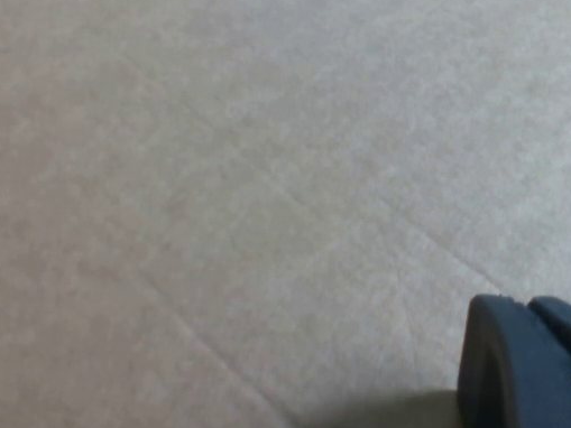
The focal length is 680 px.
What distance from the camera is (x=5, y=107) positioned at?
155 millimetres

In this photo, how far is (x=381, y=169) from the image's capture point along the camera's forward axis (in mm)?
158

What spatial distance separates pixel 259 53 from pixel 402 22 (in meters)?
0.049

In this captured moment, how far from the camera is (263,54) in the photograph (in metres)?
0.184

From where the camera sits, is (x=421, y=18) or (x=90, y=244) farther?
(x=421, y=18)

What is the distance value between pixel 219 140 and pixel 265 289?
4.4 centimetres

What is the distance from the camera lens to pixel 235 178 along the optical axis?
0.487 ft

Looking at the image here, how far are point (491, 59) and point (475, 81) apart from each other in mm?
14

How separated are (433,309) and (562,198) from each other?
0.050 metres

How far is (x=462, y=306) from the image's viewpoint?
0.133 meters

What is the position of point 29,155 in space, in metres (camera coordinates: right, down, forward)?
(-0.055, -0.013, 0.145)

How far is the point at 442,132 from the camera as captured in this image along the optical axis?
6.73 inches

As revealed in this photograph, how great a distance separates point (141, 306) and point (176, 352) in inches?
0.45

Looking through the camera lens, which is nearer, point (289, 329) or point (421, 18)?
point (289, 329)

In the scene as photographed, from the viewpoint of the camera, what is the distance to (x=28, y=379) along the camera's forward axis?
0.109 metres

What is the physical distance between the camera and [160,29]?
0.186m

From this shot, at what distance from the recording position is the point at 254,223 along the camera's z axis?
140 mm

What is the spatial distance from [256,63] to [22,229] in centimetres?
7.9

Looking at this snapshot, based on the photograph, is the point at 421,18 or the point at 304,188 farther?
the point at 421,18

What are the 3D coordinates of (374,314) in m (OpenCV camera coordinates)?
(0.017, 0.019, 0.129)

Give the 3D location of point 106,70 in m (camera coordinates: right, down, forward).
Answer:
(-0.045, -0.036, 0.170)
